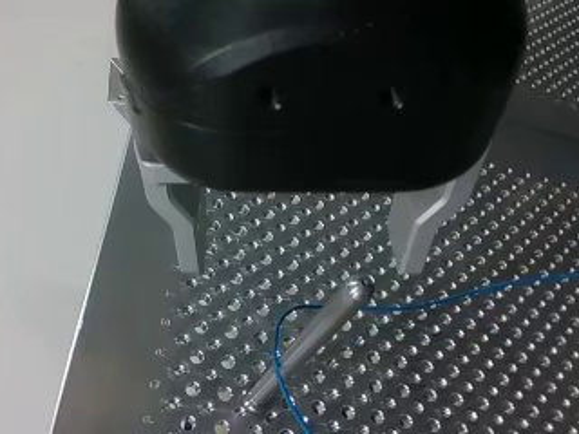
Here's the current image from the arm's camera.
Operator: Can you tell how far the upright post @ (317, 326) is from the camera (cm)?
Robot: 24.2 cm.
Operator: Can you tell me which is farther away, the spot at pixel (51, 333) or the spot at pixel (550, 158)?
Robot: The spot at pixel (550, 158).
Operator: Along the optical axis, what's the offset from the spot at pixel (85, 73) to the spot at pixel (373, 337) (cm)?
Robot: -7.7 cm.
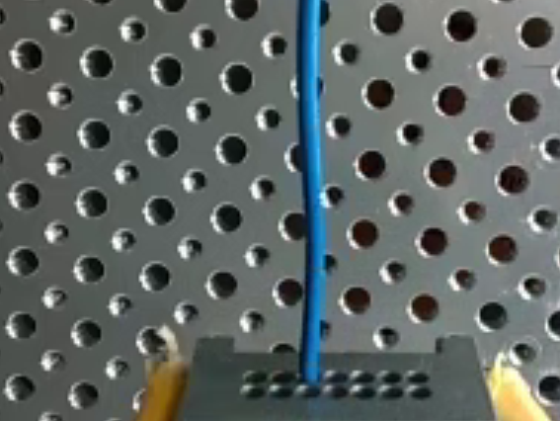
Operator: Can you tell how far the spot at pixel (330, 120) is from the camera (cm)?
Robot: 25.3 cm.
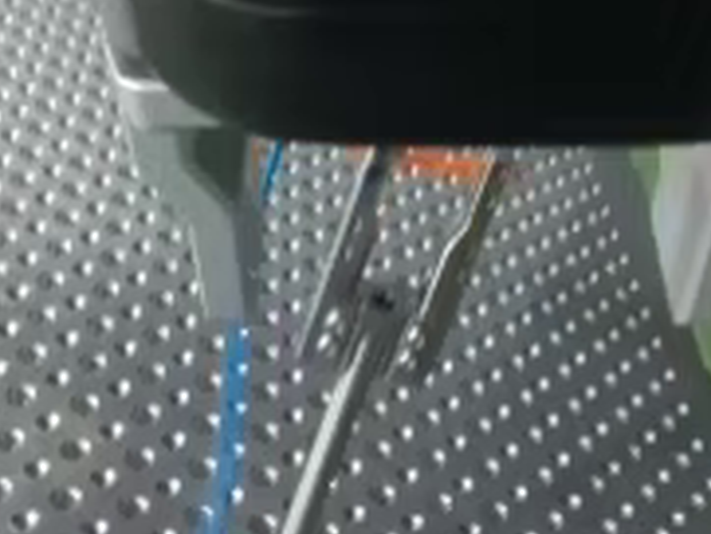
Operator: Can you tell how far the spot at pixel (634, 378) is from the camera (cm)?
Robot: 48.6 cm.
